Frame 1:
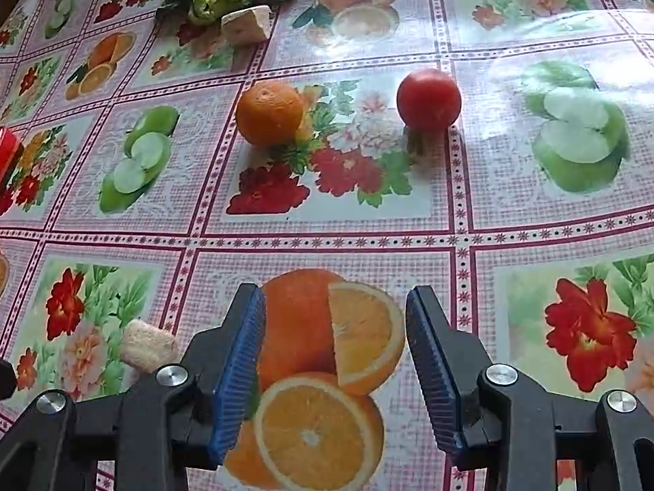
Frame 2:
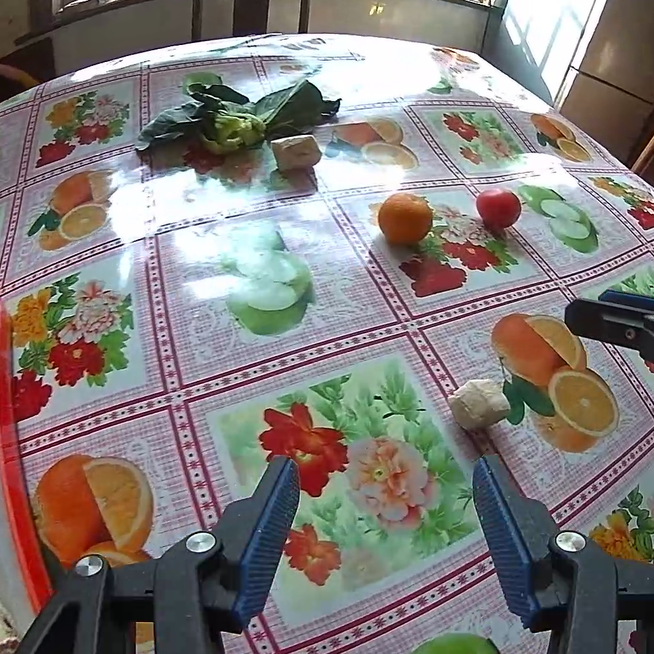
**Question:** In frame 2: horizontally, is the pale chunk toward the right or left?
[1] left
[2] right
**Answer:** 2

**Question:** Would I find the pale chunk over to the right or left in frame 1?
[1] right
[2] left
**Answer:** 2

